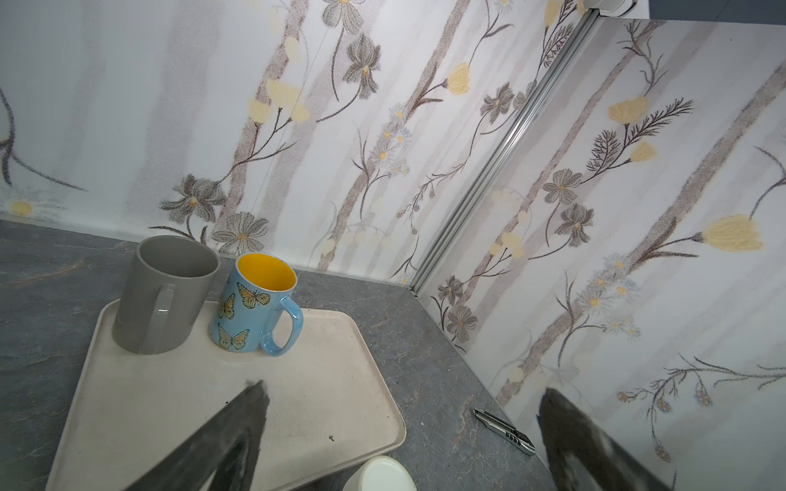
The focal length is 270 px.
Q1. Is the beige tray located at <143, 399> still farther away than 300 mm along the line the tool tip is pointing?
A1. No

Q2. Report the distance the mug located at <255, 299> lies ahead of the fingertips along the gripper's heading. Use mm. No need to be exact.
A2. 232

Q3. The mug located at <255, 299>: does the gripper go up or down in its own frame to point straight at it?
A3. down

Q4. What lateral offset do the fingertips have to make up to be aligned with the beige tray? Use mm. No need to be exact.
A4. left: 272

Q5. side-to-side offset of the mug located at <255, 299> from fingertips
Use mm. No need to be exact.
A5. left: 190

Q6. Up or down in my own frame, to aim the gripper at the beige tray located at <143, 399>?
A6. down

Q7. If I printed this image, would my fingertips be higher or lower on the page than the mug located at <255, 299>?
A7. Lower

